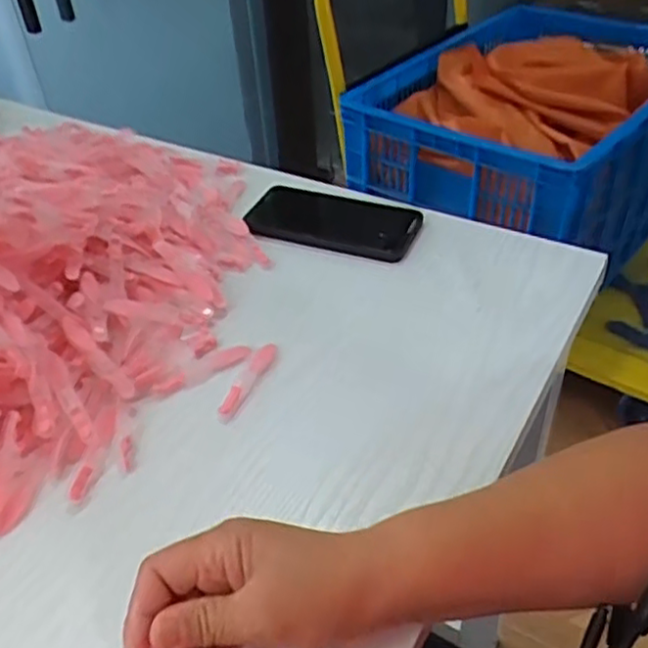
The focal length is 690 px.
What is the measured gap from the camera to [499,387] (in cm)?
48.0

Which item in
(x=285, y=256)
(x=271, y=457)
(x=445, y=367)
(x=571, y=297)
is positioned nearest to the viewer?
(x=271, y=457)

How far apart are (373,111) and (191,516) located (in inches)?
35.86

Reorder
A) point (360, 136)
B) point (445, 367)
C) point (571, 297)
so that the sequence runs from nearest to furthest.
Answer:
point (445, 367)
point (571, 297)
point (360, 136)

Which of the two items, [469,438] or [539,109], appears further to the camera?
[539,109]

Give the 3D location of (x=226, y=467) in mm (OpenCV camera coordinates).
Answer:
(-63, 93, 447)

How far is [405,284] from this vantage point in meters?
0.550

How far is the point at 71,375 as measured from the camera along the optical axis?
0.488m

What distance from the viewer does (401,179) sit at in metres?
1.268

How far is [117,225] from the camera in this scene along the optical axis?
1.990ft

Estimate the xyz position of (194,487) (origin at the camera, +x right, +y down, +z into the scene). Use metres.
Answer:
(-0.082, 0.104, 0.437)

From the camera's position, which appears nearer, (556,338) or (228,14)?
(556,338)

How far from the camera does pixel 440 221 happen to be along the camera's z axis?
0.618 meters

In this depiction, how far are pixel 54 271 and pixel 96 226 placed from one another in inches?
2.61

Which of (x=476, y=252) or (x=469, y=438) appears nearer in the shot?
(x=469, y=438)

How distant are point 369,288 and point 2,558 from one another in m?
0.316

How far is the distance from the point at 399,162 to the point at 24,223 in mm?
812

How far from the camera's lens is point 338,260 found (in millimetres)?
596

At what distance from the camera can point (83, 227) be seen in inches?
22.39

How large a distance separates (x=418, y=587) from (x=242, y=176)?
1.678ft

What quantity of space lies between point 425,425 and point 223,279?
232mm

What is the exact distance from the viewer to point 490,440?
0.449 metres

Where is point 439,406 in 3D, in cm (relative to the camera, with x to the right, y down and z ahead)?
(7.8, 5.5, 46.1)
